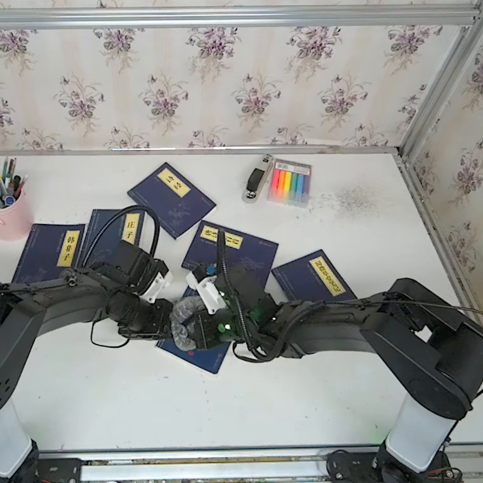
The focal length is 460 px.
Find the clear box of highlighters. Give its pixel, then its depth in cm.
(290, 182), 115.8 cm
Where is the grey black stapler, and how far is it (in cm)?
(256, 185), 111.3 cm
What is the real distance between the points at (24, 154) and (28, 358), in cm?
84.4
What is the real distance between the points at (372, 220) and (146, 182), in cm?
55.3
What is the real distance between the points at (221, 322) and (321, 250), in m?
0.343
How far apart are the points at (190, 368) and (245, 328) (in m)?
0.211
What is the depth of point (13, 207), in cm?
97.9
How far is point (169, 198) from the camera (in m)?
1.129
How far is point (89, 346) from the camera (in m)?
0.787
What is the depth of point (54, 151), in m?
1.276
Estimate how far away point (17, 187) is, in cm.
99.6
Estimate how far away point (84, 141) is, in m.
1.251
